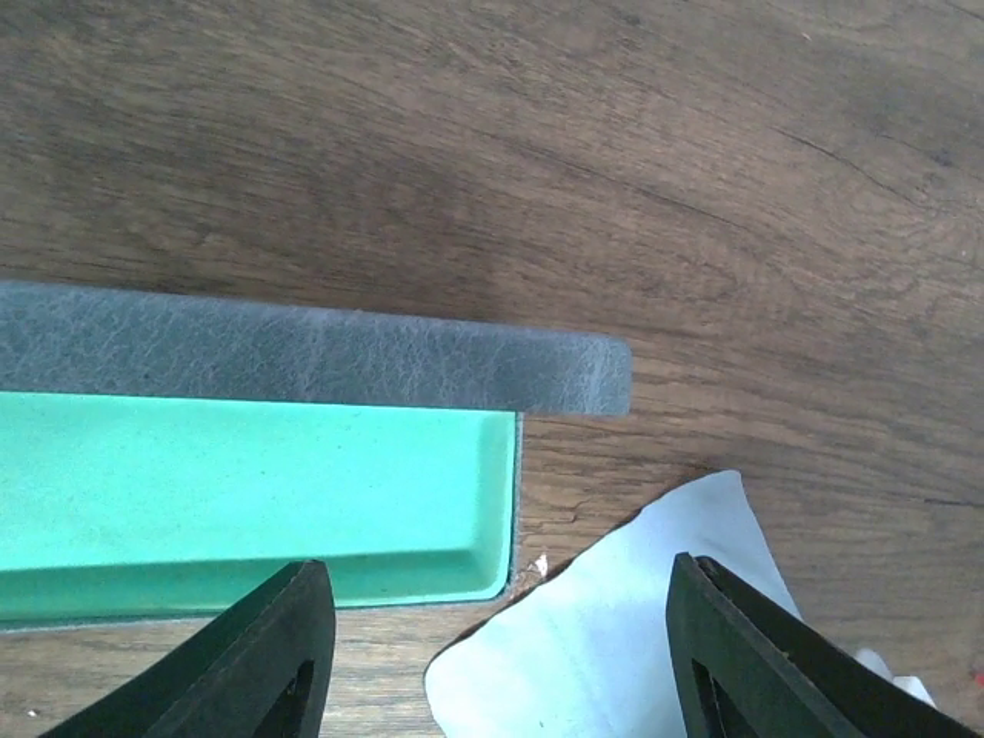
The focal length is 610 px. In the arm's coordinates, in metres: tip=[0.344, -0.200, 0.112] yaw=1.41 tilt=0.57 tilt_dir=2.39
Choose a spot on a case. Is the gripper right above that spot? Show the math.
Case: at (308, 492)
Spot straight below the gripper: (394, 492)
Error right in the image: about -0.026 m
Error up in the image: about 0.002 m
Image right, in the arm's axes = (cos(yaw), sin(yaw)) = (cos(1.41), sin(1.41)) = (0.160, 0.987)
Image up, in the arm's axes = (-sin(yaw), cos(yaw)) = (-0.987, 0.160)
Move = error right * image right + error up * image up = -0.026 * (0.160, 0.987) + 0.002 * (-0.987, 0.160) = (-0.006, -0.025) m
New position = tip + move = (0.344, -0.200) + (-0.006, -0.025) = (0.338, -0.225) m
Distance to move = sqrt((-0.006)^2 + (-0.025)^2) = 0.026 m
Lined up (within 0.02 m)? 0.026 >= 0.02, so no
